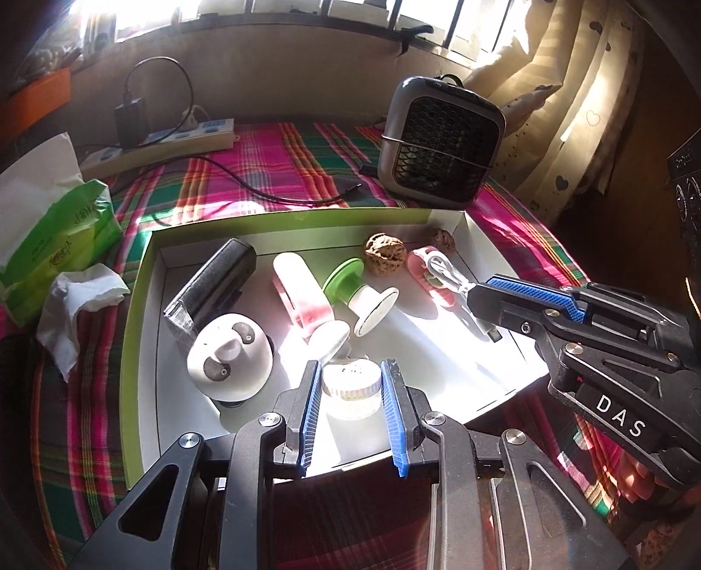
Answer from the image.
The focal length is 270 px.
The distance between the lens and pixel x=305, y=314 is 13cm.
Seen from the camera, pixel x=159, y=146 lies at a depth of 24cm.
From the lens, pixel x=219, y=331 is about 12cm away.
The Euclidean distance from pixel x=220, y=400 to pixel x=209, y=164 measures 27cm.
Pixel x=220, y=400 and pixel x=287, y=113 differ in depth, and the closer of them is pixel x=220, y=400.
Of pixel x=209, y=164 and pixel x=447, y=495, the camera is farther from pixel x=209, y=164.
